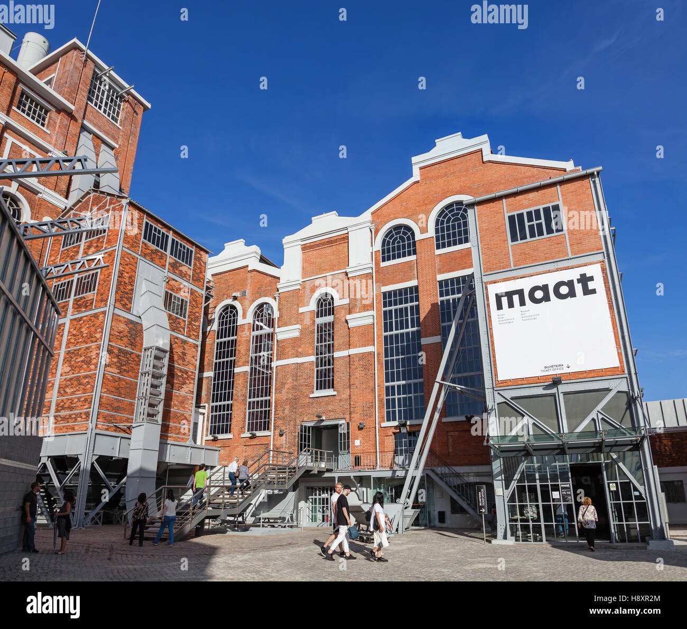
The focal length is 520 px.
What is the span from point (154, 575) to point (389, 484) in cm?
1680

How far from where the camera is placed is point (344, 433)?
88.5ft

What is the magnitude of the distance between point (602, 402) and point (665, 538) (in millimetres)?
4083

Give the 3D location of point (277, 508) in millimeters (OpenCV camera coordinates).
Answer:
(-3195, 9406, 25141)

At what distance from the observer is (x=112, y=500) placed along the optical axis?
24219mm

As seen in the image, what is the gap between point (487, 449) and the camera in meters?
23.0

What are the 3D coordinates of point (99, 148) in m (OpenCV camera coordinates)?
(-17.46, -11.90, 37.06)

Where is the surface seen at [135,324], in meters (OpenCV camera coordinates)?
(-10.08, 0.47, 25.09)

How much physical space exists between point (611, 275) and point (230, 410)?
2246cm

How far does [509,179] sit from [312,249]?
1199 cm

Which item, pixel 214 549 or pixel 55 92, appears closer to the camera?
pixel 214 549

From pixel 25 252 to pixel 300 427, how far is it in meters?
19.5

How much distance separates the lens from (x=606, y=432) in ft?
51.0

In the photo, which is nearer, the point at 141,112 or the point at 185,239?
the point at 185,239

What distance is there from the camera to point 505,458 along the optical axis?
17.3m

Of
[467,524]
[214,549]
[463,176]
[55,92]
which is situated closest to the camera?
[214,549]

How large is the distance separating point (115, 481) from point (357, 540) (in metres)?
13.5

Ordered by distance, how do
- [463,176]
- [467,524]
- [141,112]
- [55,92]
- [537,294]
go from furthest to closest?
[141,112], [55,92], [463,176], [467,524], [537,294]

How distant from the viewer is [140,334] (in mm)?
25312

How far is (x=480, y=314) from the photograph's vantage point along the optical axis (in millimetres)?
19141

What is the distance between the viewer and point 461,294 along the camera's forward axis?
2492 cm

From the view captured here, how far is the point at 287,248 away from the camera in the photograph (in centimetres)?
3231

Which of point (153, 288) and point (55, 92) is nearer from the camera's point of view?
point (153, 288)
